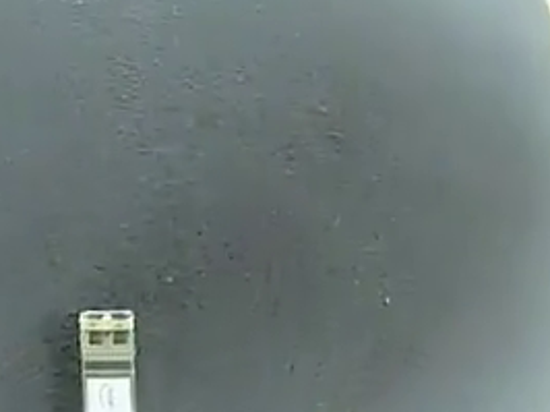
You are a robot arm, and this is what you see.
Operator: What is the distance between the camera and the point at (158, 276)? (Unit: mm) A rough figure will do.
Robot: It's 113 millimetres away.
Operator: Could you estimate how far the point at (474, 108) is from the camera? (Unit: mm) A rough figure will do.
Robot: 165 millimetres or so.
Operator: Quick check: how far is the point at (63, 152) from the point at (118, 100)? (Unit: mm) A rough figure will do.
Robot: 23 millimetres or so.
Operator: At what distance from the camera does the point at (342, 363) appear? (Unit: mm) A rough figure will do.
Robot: The camera is 124 millimetres from the point at (342, 363).
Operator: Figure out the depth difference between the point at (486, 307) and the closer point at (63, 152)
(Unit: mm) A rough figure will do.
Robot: Approximately 36 millimetres.
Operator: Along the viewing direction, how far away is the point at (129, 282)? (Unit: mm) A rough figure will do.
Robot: It's about 110 millimetres away.
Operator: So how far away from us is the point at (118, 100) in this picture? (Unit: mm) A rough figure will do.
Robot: It's about 119 millimetres away.
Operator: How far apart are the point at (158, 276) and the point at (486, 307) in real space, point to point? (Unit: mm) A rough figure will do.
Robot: Approximately 119 millimetres.
